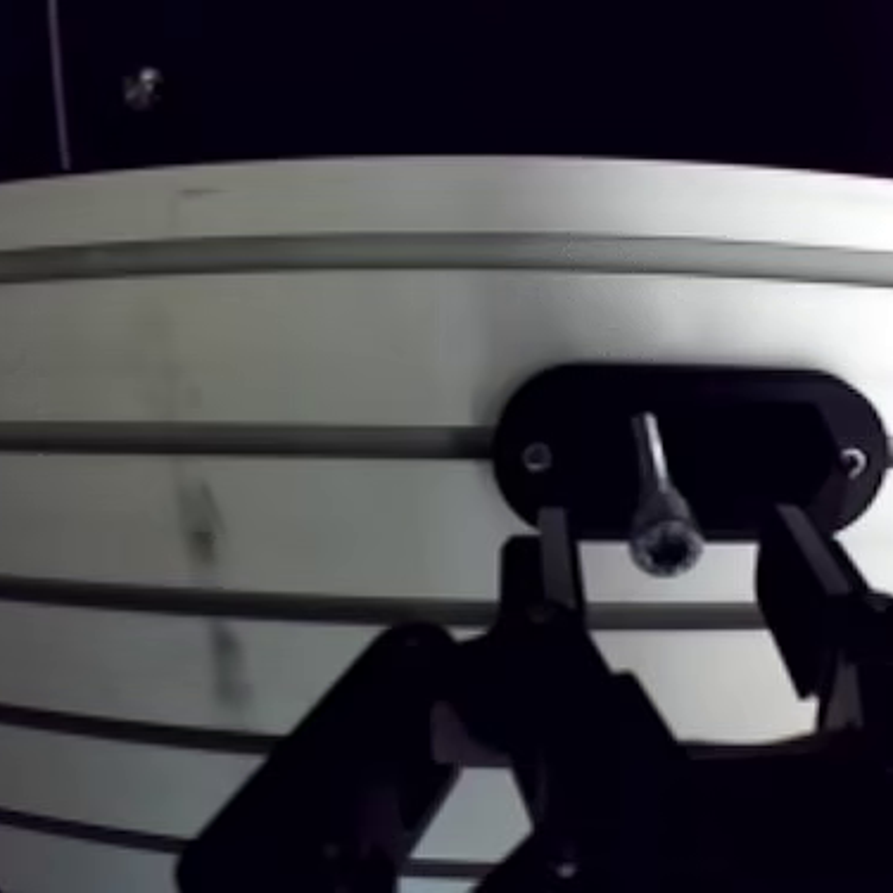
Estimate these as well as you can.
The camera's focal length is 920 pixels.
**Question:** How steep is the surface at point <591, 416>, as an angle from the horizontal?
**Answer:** ~8 degrees

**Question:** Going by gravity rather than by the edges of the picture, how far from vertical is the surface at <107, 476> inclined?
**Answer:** ~90 degrees

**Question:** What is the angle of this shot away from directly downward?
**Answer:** ~17 degrees

